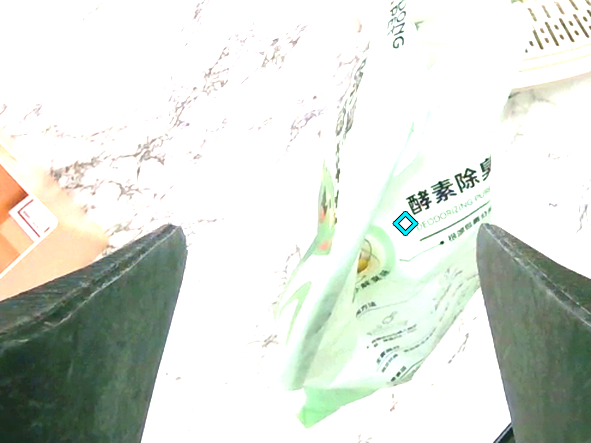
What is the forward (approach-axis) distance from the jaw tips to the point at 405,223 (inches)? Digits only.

2.6

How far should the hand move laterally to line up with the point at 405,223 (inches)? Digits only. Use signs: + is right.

1.3

